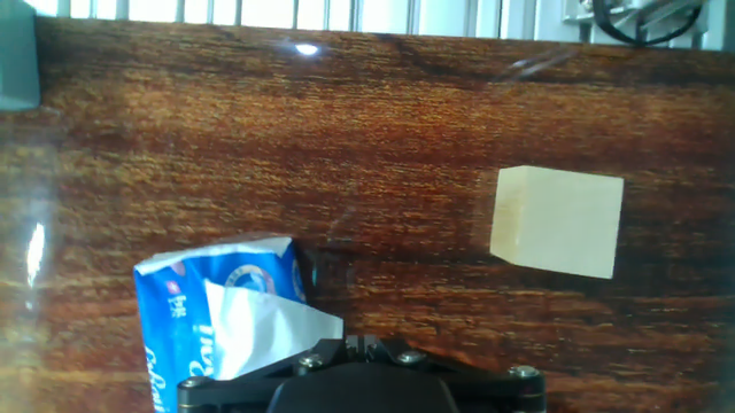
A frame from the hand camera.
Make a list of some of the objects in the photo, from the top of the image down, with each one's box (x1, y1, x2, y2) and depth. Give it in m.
- light wooden block: [490, 166, 624, 279]; 0.304 m
- blue tissue packet: [133, 237, 305, 413]; 0.323 m

